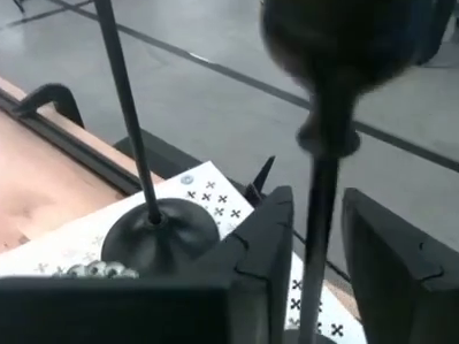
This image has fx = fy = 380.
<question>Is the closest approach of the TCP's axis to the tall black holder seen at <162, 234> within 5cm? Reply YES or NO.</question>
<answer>NO</answer>
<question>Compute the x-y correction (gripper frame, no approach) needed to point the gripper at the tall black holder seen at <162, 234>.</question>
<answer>left by 7.8cm and down by 6.8cm</answer>
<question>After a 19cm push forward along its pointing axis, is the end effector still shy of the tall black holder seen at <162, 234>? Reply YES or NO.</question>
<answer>NO</answer>
